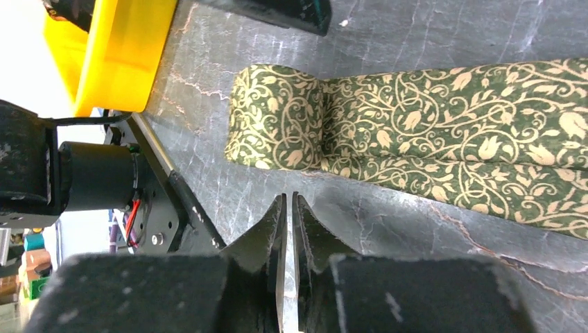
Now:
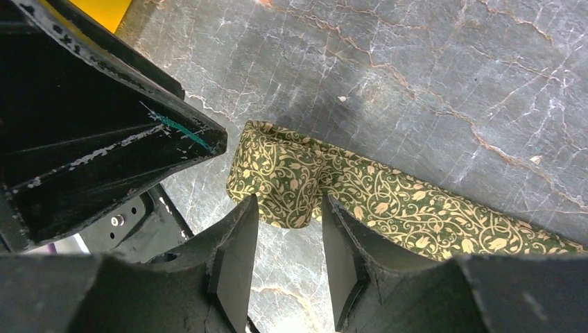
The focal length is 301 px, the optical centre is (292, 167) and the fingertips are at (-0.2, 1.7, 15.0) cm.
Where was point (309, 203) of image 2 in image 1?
[306, 136]
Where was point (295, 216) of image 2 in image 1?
[285, 149]
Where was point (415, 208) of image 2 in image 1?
[462, 102]
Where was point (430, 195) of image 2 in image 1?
[480, 73]
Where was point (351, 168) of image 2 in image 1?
[364, 87]
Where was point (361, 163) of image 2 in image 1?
[375, 77]
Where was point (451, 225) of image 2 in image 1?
[529, 103]
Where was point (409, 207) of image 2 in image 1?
[453, 104]
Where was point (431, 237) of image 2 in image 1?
[501, 134]
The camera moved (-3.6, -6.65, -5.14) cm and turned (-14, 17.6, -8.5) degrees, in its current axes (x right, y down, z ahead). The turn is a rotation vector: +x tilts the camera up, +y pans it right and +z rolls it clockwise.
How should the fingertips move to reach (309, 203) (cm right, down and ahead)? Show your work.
In image 1: (306, 136)
Lens distortion: small
Corrected for the turn = (306, 136) rotated by (14, -17.6, 8.5) degrees = (220, 51)
Parallax in y = 51 − 203 = -152 px
Pixels from centre = 51 − 167 = -116 px
Depth = (focal length × move down − pixels from centre × move ahead) / parallax = (301 × (-6.65) − (-116) × (-5.14)) / (-152) = (-2001.65 − 596.24) / (-152) = -2597.89 / (-152) = 17.1 cm
Right of the camera = (x − centre x) × depth / focal length = (309 − 292) × 17.1 / 301 = 1.0 cm
Down from the camera = (y − centre y) × depth / focal length = (203 − 167) × 17.1 / 301 = 2.0 cm
From the fingertips = (right, down, depth) − fingertips = (1.0, 2.0, 17.1) − (-0.2, 1.7, 15.0) = (1.2, 0.3, 2.1) cm
Between the fingers? no
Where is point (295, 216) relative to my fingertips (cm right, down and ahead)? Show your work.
In image 1: (285, 149)
Lens distortion: small
Corrected for the turn = (285, 149) rotated by (14, -17.6, 8.5) degrees = (195, 61)
Parallax in y = 61 − 216 = -155 px
Pixels from centre = 61 − 167 = -106 px
Depth = (focal length × move down − pixels from centre × move ahead) / parallax = (301 × (-6.65) − (-106) × (-5.14)) / (-155) = (-2001.65 − 544.84) / (-155) = -2546.49 / (-155) = 16.4 cm
Right of the camera = (x − centre x) × depth / focal length = (295 − 292) × 16.4 / 301 = 0.2 cm
Down from the camera = (y − centre y) × depth / focal length = (216 − 167) × 16.4 / 301 = 2.7 cm
From the fingertips = (right, down, depth) − fingertips = (0.2, 2.7, 16.4) − (-0.2, 1.7, 15.0) = (0.4, 1.0, 1.4) cm
Between the fingers? maybe
